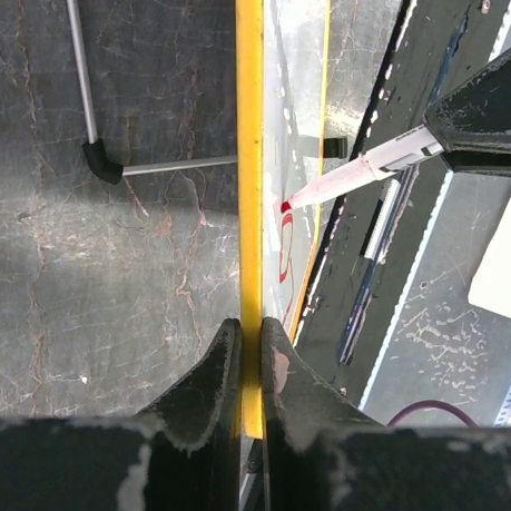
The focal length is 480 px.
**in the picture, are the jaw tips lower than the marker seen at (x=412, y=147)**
Yes.

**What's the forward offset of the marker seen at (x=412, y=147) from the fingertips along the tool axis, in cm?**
3.6 cm or so.

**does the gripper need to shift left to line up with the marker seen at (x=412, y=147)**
no

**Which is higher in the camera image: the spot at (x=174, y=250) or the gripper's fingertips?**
The spot at (x=174, y=250) is higher in the camera image.

